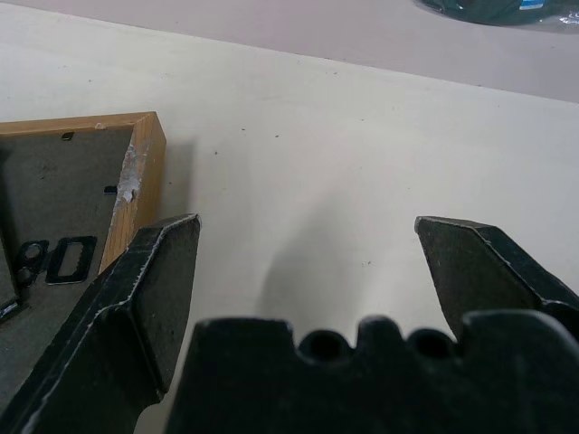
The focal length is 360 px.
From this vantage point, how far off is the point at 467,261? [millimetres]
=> 78 millimetres
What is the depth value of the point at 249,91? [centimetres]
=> 21.6 centimetres
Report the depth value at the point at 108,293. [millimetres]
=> 60 millimetres
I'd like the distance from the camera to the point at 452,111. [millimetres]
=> 211 millimetres
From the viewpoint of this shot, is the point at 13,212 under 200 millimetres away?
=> yes
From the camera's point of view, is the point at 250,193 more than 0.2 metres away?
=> no
